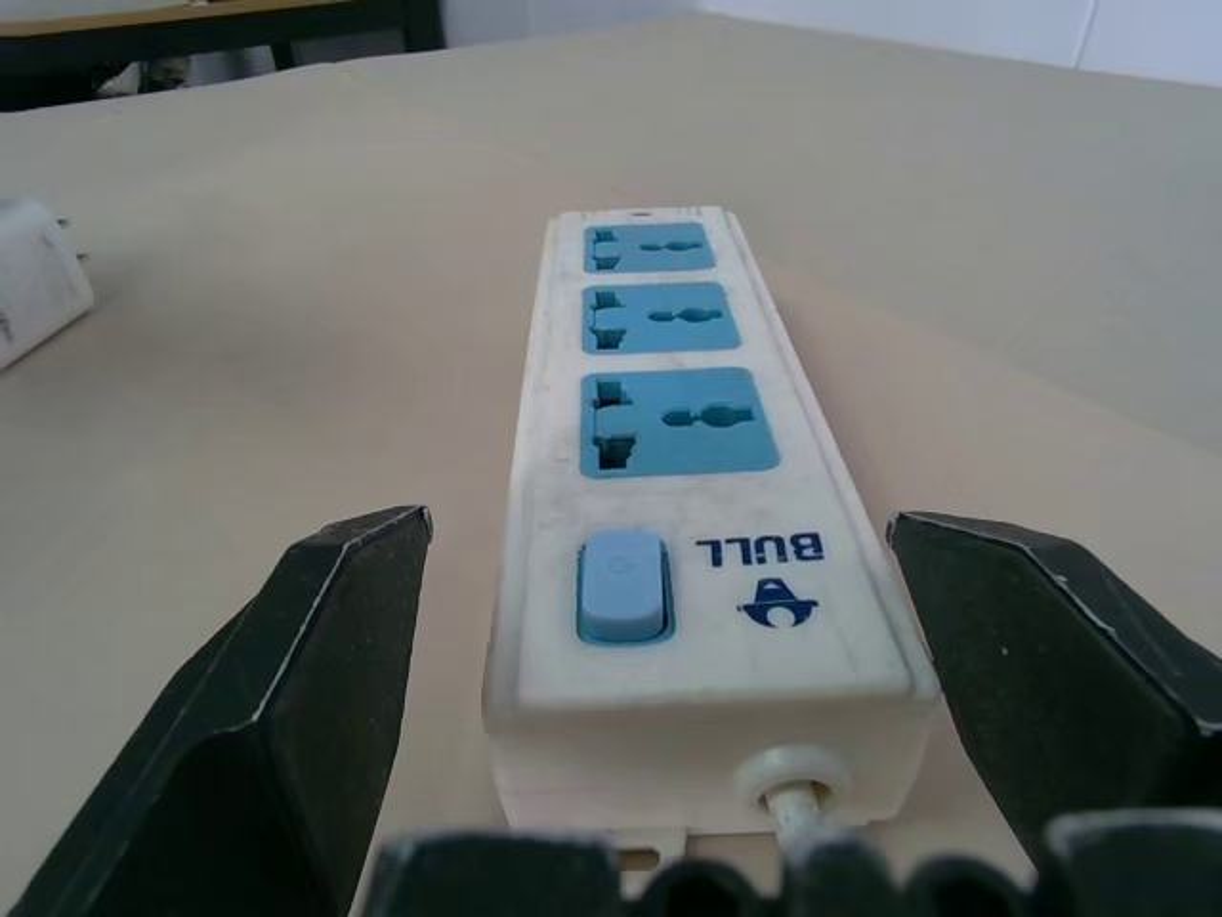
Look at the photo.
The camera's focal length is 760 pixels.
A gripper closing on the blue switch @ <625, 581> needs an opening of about 1.2 cm.
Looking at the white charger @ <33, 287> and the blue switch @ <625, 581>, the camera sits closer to the blue switch.
